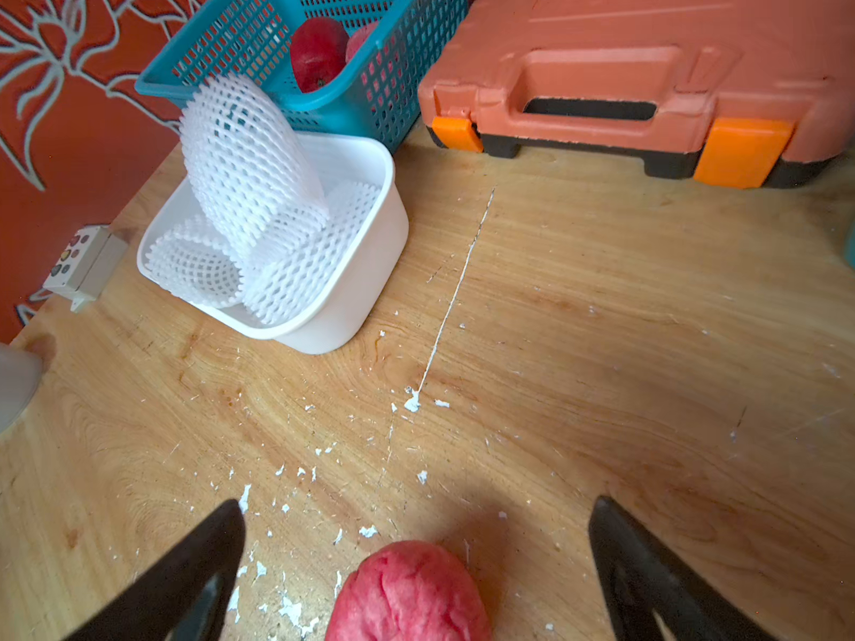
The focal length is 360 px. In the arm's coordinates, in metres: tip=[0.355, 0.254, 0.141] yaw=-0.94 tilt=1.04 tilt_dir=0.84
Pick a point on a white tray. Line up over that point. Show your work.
White tray: at (346, 156)
Spot straight below the gripper: (498, 531)
Error right in the picture ≈ -0.089 m
Error up in the picture ≈ 0.252 m
Picture right, in the arm's axes = (cos(yaw), sin(yaw)) = (cos(-0.94), sin(-0.94)) = (0.590, -0.808)
Picture up, in the arm's axes = (-sin(yaw), cos(yaw)) = (0.808, 0.590)
Move = error right * picture right + error up * picture up = -0.089 * (0.590, -0.808) + 0.252 * (0.808, 0.590) = (0.151, 0.221) m
Target = tip + move = (0.355, 0.254) + (0.151, 0.221) = (0.506, 0.475) m
Distance to move = sqrt(0.151^2 + 0.221^2) = 0.268 m
Lined up before moving (within 0.02 m)? 0.268 >= 0.02, so no
